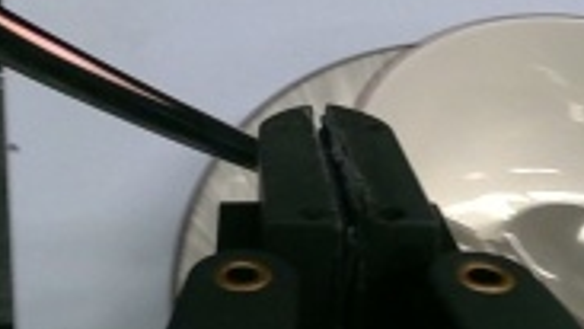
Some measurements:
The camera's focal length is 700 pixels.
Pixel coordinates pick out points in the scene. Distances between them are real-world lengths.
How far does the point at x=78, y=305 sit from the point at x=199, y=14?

14.3 centimetres

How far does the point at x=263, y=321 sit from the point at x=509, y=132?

12.8 centimetres

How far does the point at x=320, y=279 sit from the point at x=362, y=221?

0.8 centimetres

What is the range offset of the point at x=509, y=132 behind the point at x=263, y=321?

11.2 centimetres

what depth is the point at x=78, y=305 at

20.0 centimetres

